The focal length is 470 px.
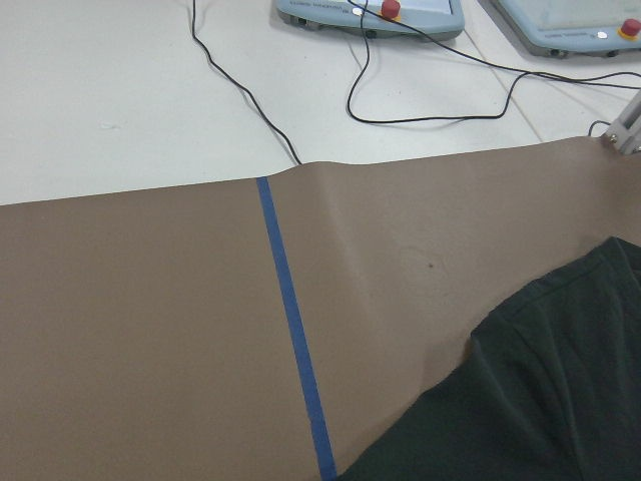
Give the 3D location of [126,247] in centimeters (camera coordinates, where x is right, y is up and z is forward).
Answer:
(-15.3, -0.3, 36.7)

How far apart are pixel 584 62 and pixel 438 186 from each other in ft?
1.705

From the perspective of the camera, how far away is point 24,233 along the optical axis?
1.195 ft

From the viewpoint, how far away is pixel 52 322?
327 mm

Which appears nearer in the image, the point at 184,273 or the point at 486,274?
the point at 184,273

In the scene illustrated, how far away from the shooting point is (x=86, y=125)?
1.884 ft

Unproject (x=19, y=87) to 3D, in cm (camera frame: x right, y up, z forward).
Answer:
(-39.1, 20.2, 60.0)

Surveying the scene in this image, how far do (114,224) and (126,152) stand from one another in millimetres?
212

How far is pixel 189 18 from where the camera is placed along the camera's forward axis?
724 millimetres

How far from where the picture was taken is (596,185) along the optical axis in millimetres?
454

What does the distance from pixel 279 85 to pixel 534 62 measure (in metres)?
0.418

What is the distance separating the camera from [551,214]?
0.428 metres

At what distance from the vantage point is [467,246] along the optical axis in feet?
1.311

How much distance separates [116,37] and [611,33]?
0.781 m

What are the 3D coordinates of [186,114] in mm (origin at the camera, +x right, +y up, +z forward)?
(-174, 167, 604)

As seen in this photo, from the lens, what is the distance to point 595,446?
1.017ft

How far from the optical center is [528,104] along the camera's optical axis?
68.7 cm

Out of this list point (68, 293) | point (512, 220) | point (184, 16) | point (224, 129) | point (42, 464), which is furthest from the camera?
point (184, 16)

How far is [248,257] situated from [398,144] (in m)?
0.323

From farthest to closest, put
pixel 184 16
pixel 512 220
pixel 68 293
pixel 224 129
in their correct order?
pixel 184 16
pixel 224 129
pixel 512 220
pixel 68 293

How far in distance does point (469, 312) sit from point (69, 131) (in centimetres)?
50.4

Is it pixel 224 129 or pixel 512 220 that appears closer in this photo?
pixel 512 220

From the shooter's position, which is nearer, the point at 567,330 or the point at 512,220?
the point at 567,330
